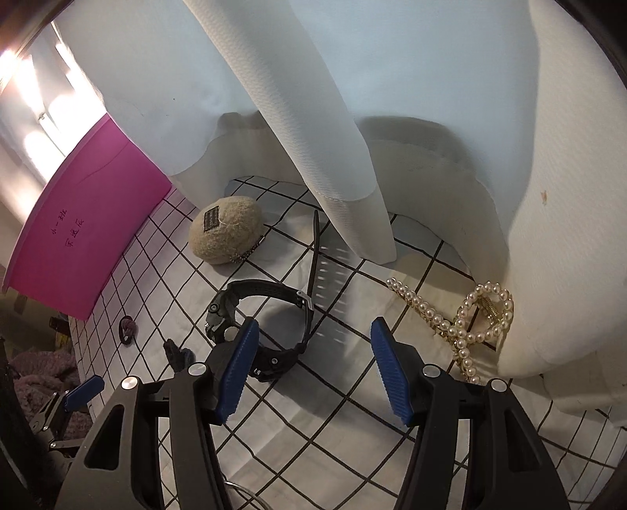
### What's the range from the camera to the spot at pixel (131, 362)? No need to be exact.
Estimated at 201 mm.

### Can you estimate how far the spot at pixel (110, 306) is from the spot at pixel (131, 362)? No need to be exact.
Just about 125 mm.

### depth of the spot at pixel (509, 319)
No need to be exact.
That's 97 mm.

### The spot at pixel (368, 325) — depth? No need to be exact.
Approximately 157 mm.

